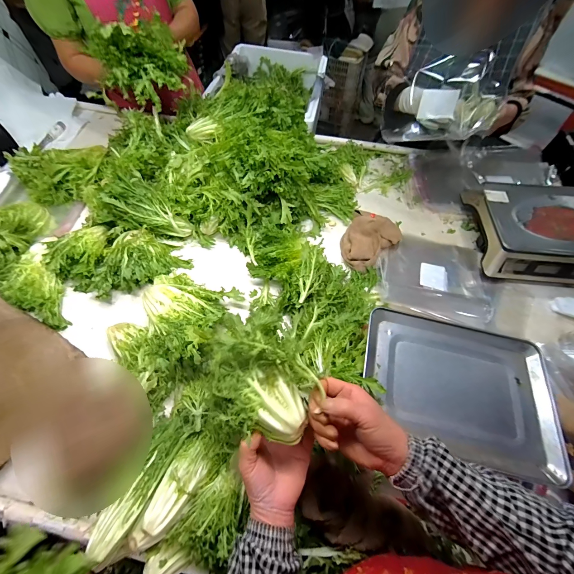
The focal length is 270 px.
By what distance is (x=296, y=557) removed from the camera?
0.336 meters

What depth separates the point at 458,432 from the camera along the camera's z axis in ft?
1.490

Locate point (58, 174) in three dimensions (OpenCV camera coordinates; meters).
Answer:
(-0.650, -0.318, 0.771)

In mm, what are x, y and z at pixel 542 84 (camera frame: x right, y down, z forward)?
(1085, -857, 1150)

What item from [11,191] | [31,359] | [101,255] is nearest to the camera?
[31,359]

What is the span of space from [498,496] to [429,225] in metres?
0.699

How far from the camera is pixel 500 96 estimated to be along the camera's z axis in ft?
2.161

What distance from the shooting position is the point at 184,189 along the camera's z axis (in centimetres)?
71.5

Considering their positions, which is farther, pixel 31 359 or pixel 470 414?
pixel 31 359

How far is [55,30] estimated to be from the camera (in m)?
0.809

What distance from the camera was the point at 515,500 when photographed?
0.290 metres

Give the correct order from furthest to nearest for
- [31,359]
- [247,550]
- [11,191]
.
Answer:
1. [11,191]
2. [31,359]
3. [247,550]

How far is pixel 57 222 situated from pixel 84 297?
31.5 cm

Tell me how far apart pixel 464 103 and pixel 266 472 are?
2.967ft

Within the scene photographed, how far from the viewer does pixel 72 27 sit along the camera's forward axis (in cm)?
82.0

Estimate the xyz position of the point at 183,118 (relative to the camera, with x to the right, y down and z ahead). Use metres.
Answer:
(-0.330, -0.535, 0.861)

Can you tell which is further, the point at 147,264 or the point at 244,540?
the point at 147,264

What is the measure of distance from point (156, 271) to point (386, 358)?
1.857 ft

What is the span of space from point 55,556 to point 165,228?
0.646m

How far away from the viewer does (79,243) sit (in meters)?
0.669

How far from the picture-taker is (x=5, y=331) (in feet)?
2.000

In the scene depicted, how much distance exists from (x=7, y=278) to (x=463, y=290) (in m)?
1.129

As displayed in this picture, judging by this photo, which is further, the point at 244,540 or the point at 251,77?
the point at 251,77
